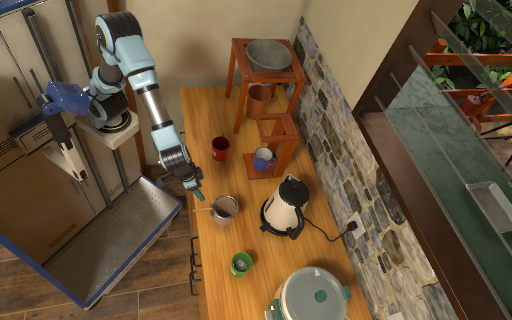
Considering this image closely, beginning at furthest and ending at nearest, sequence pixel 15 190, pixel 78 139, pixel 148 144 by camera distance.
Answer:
pixel 148 144 > pixel 78 139 > pixel 15 190

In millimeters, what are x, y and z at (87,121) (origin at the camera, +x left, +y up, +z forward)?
(660, 151, 1229)

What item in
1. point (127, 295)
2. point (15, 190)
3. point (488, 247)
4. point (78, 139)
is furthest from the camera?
point (127, 295)

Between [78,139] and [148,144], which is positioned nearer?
[78,139]

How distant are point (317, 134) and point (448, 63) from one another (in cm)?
148.6

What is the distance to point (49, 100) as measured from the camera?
824 mm

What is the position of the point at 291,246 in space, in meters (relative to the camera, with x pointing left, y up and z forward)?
(-0.143, -0.350, 1.267)

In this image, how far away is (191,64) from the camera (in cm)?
164.0

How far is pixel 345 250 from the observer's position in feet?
4.26

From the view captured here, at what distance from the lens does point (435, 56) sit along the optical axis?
219.7 cm

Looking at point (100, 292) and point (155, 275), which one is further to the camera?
point (155, 275)

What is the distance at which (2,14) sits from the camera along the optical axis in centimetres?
87.8

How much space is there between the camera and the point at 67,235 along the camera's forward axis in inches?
67.34

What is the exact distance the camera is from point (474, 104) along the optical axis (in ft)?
6.96

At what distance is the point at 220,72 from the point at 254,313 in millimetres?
1211

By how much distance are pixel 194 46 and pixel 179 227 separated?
1.18m

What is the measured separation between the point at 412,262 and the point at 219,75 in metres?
1.30

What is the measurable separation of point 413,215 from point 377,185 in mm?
176

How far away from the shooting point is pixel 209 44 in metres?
1.56

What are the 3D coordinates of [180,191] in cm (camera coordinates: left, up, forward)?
(54.5, -22.8, 226.5)

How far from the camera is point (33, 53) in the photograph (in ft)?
3.31

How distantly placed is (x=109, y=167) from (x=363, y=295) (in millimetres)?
1395

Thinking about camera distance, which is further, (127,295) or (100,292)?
(127,295)
